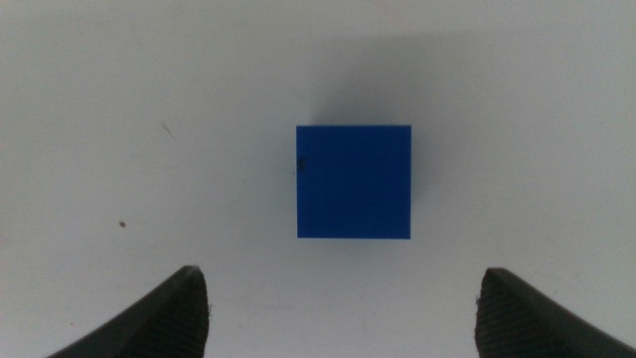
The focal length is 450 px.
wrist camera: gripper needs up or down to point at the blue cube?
up
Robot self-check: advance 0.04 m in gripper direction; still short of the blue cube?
yes
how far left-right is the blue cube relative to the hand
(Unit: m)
0.009 to the right
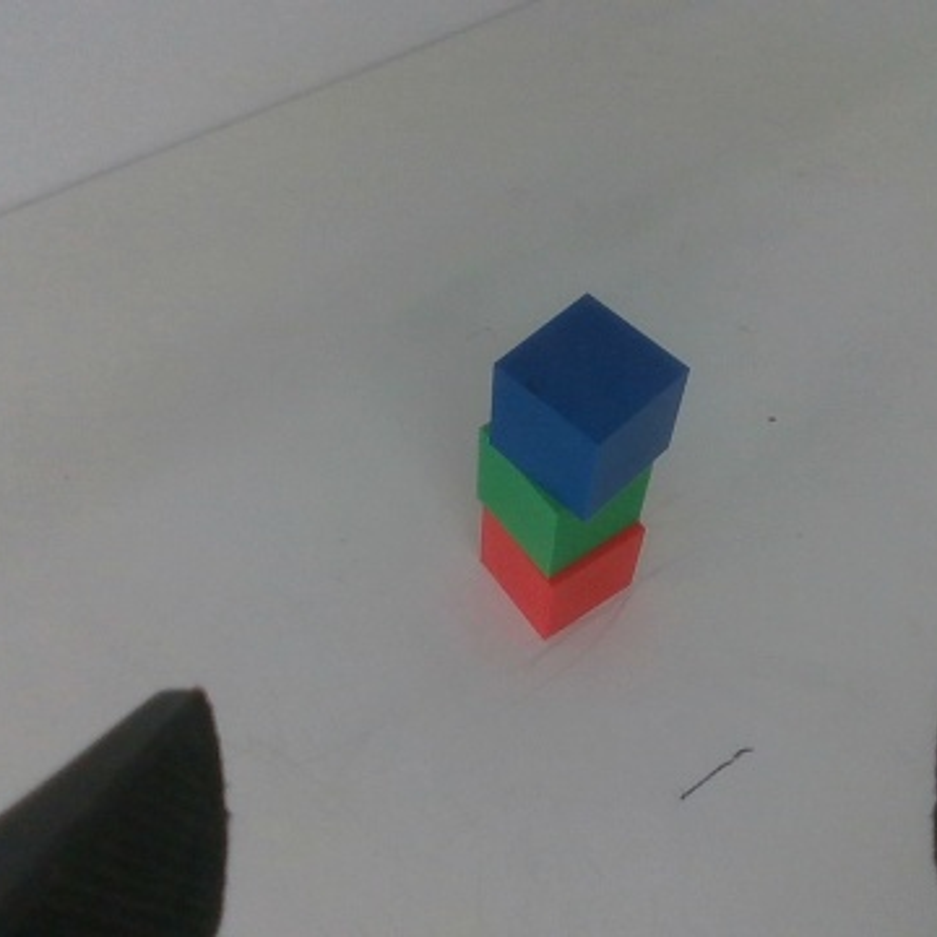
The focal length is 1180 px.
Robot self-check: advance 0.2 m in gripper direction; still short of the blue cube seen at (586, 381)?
yes
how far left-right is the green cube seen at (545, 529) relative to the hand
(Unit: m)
0.005 to the left
